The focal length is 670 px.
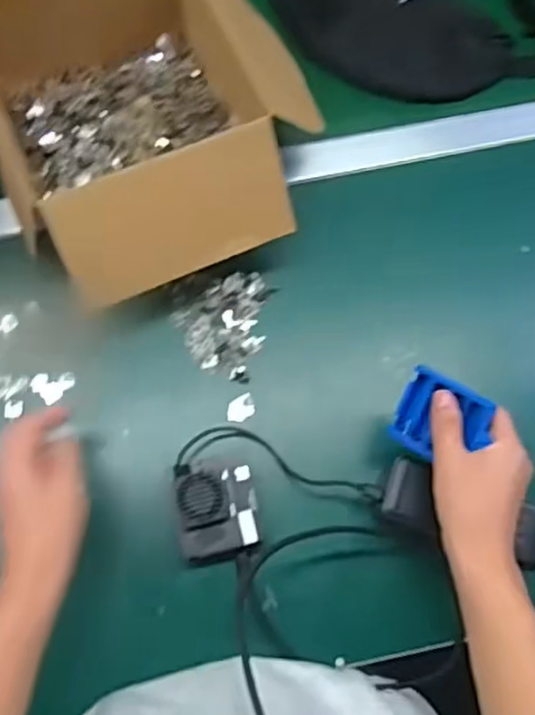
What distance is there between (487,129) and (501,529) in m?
0.44

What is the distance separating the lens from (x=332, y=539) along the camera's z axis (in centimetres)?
59.7

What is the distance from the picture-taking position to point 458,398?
530 millimetres

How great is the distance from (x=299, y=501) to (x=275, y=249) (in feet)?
0.78

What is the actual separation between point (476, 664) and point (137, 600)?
0.880 feet

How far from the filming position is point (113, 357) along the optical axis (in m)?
0.62

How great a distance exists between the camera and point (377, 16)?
2.343 feet

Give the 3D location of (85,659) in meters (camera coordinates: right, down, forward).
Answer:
(-0.151, 0.248, 0.552)

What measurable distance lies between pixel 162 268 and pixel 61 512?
0.713 ft

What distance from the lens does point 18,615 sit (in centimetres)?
44.5

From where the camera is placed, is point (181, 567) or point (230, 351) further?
point (230, 351)

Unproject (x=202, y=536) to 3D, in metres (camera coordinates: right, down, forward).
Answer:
(-0.054, 0.147, 0.555)

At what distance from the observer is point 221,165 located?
553 mm

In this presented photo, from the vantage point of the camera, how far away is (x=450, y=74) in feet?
2.33

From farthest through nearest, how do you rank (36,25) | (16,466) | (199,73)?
(199,73), (36,25), (16,466)

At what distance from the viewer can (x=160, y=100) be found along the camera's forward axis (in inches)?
27.22

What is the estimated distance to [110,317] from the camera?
0.62 metres

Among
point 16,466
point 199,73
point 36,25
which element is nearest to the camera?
point 16,466

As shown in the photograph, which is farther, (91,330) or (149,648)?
(91,330)

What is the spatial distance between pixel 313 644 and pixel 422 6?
2.069 feet

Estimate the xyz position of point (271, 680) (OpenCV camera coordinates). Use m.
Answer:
(0.002, 0.220, 0.467)

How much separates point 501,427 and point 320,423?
0.16 meters

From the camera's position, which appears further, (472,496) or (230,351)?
(230,351)
